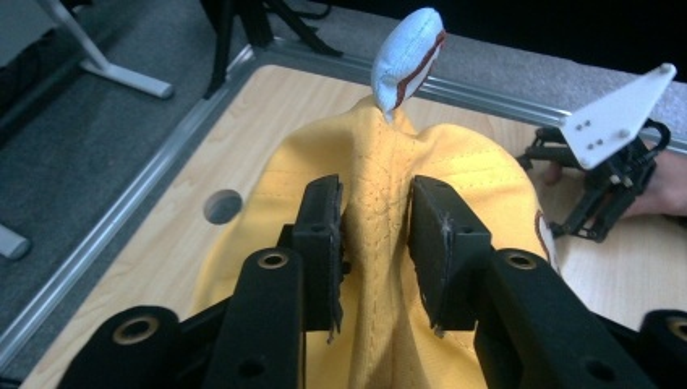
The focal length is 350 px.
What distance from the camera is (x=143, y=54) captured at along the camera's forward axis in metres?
1.548

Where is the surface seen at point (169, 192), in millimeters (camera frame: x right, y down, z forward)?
(-224, -4, 451)

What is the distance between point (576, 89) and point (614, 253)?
1108 mm

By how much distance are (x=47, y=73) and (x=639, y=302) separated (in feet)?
6.853

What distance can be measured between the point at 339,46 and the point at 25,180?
127.5cm

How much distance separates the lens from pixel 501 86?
1.270 meters

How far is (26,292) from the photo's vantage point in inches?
41.12

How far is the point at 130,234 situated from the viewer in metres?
1.109

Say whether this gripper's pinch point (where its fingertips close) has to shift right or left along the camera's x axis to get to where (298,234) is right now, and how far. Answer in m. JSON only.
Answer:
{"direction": "left", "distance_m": 0.019}

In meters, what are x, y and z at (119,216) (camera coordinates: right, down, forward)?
(-0.735, 0.070, 1.144)

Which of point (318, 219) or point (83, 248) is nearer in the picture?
point (318, 219)

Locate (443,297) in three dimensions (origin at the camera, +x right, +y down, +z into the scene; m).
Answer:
(0.022, 0.023, 0.079)

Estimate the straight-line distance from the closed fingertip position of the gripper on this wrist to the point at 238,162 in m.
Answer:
0.384

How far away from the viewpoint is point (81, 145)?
1312 mm

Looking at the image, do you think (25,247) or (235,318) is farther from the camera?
(25,247)

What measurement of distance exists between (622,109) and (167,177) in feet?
4.077

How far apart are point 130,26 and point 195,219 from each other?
170.7 centimetres

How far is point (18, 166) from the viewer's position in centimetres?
128.8

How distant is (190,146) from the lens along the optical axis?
49.68 inches

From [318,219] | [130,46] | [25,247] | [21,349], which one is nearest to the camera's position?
[318,219]

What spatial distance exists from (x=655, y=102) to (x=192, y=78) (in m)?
1.511

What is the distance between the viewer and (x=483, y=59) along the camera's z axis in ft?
4.406

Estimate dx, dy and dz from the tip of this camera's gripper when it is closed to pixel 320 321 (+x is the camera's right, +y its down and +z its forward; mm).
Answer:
(-15, 22, -32)

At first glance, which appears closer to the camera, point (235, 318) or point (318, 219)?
point (235, 318)

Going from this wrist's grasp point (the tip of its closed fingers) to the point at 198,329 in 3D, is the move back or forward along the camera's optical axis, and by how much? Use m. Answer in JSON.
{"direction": "back", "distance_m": 0.050}

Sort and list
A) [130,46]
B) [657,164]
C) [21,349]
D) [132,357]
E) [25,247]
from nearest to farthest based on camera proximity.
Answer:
1. [132,357]
2. [657,164]
3. [21,349]
4. [25,247]
5. [130,46]

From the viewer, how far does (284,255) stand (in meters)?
0.075
